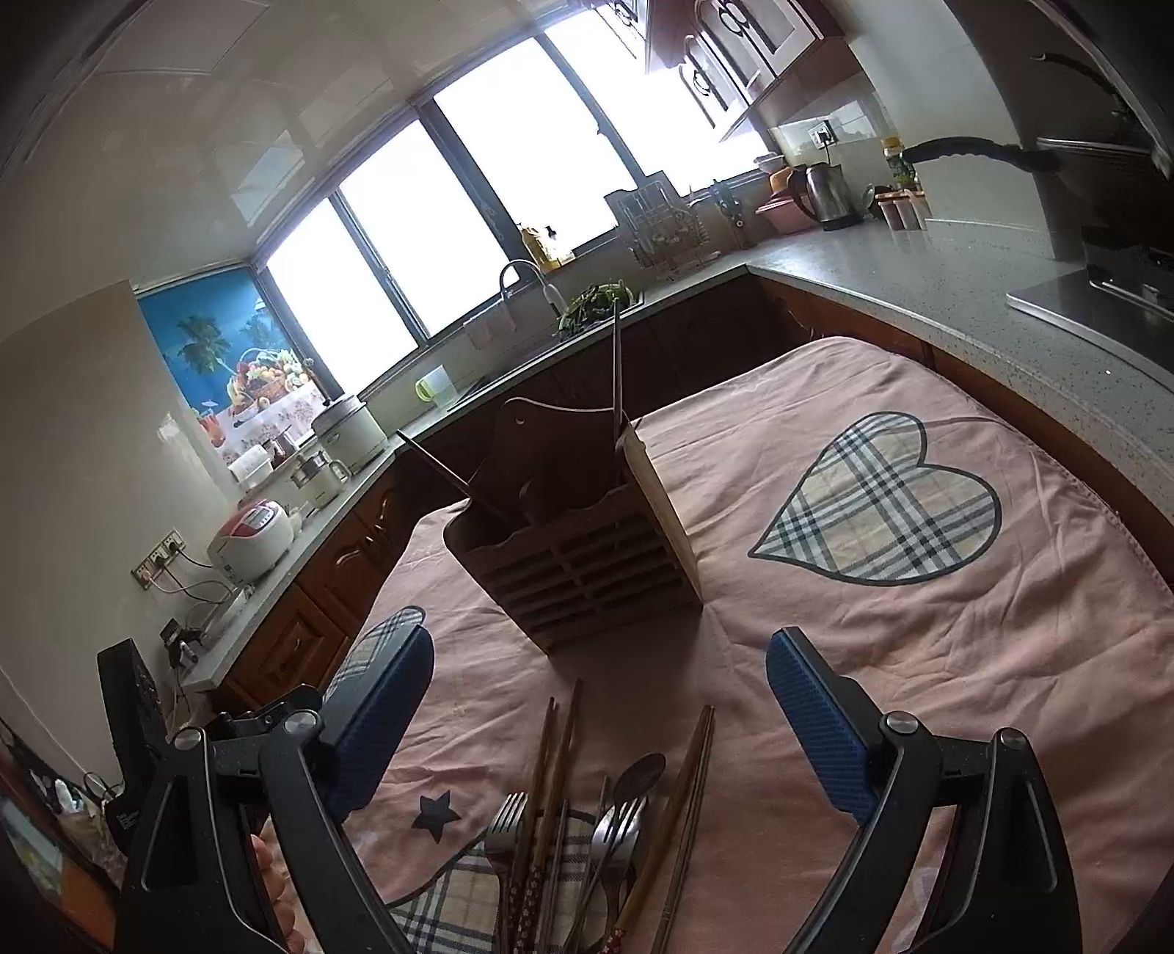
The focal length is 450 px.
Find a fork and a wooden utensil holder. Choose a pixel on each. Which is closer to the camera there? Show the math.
Fork: pixel (503, 833), depth: about 23.4 cm
Wooden utensil holder: pixel (593, 555), depth: about 31.2 cm
Depths: 23.4 < 31.2
Closer: fork
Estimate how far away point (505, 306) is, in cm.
183.6
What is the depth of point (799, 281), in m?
0.77
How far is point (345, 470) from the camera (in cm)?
163.4
